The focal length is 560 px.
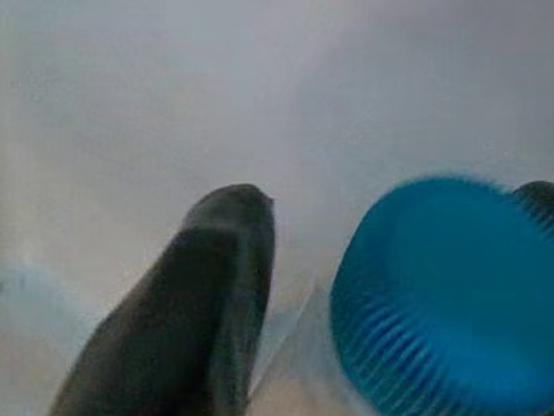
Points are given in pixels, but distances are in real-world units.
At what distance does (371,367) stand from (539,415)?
0.81 inches

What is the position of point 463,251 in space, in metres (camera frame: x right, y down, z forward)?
(0.023, 0.005, 0.067)

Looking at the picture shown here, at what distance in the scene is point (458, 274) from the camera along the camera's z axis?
66 millimetres

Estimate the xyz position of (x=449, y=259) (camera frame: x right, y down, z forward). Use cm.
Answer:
(2.1, 0.6, 6.7)

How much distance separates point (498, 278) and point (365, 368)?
20 mm

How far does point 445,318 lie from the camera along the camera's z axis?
6.3 cm

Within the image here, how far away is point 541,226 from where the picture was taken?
69 mm

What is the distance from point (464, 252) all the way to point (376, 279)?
1.2 centimetres

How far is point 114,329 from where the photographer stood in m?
0.07

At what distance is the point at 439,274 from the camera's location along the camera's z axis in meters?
0.07

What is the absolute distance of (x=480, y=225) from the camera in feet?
0.23

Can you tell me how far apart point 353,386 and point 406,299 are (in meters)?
0.01

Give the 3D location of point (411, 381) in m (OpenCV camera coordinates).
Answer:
(0.016, 0.020, 0.064)

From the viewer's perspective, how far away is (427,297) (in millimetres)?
65

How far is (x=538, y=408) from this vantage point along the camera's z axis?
0.06m

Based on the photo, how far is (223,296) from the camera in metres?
0.07
